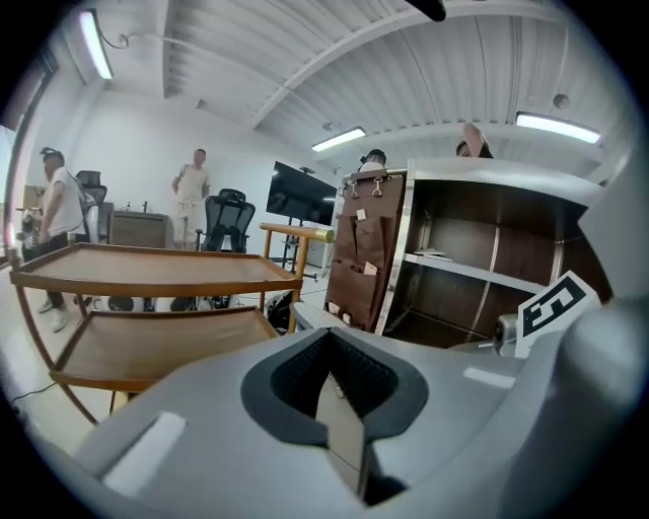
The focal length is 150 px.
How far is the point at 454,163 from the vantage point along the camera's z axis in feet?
1.025

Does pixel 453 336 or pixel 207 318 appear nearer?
pixel 207 318

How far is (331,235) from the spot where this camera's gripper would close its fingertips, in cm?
22.2

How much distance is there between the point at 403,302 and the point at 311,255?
312.7 centimetres

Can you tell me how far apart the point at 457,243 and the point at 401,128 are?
8.622 feet

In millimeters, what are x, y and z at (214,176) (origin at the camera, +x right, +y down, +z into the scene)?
(-1871, -1365, 2078)

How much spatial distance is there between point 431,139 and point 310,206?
8.280 ft

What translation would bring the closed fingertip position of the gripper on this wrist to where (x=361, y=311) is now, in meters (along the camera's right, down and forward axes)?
(0.127, 0.149, 0.427)

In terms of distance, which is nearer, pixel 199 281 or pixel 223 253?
pixel 199 281

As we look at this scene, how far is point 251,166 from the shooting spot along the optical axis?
2497 millimetres

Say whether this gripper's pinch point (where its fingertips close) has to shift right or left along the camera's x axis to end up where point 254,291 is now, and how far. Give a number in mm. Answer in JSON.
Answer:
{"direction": "left", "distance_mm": 147}

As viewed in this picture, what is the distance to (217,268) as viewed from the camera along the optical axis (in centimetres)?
35.7

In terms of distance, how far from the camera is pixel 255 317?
51.5cm

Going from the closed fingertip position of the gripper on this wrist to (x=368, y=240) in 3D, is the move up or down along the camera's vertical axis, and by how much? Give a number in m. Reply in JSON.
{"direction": "up", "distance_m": 0.108}

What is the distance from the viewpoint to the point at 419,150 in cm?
242.7

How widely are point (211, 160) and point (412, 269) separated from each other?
3162 mm

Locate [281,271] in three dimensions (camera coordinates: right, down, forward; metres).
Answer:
(-0.120, 0.039, 0.409)

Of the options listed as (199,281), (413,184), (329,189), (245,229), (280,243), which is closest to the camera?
(199,281)

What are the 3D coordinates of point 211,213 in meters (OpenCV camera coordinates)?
(-1.118, -0.433, 1.273)

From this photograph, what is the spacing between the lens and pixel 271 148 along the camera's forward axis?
2665 mm

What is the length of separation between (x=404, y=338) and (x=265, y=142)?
3.653m

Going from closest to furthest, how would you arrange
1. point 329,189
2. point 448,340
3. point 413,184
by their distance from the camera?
1. point 413,184
2. point 448,340
3. point 329,189

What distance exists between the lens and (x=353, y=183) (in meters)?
0.570

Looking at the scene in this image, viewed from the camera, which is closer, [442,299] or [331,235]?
[331,235]

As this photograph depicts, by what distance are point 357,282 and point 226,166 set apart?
2985 mm

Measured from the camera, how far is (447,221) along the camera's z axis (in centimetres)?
65.4

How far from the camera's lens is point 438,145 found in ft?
6.774
